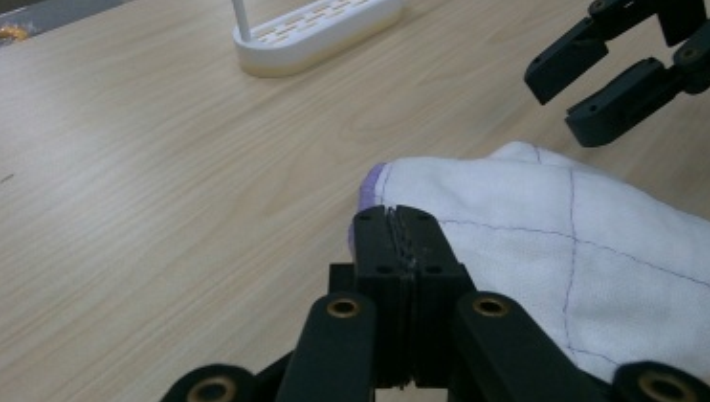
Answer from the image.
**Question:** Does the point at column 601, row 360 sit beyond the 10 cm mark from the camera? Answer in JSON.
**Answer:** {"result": true}

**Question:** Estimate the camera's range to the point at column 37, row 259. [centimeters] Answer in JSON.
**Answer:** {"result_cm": 21.4}

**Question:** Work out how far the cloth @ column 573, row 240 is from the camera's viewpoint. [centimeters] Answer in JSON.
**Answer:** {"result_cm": 15.6}

